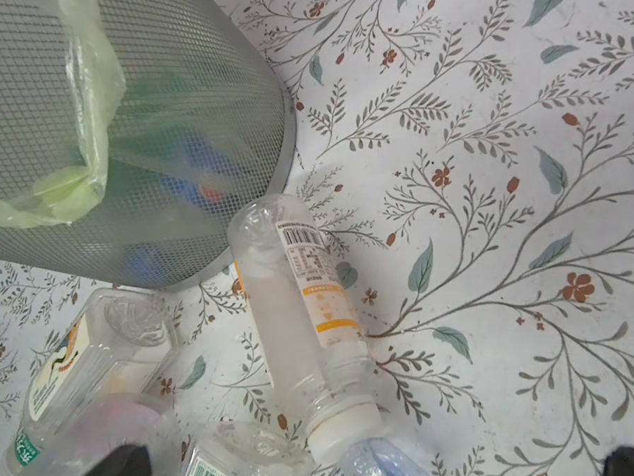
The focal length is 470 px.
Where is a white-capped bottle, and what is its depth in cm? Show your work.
Position in the image: (311, 335)
Endpoints: (266, 195), (345, 450)
Size in pixels = √((345 − 266)² + (450 − 195)²) = 267 px
True size ≈ 14.8 cm
Distance from the camera = focal length × true size ÷ size in pixels = 470 × 14.8 ÷ 267 = 26.1 cm
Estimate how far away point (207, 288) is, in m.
0.374
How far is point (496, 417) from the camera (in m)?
0.248
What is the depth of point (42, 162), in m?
0.230
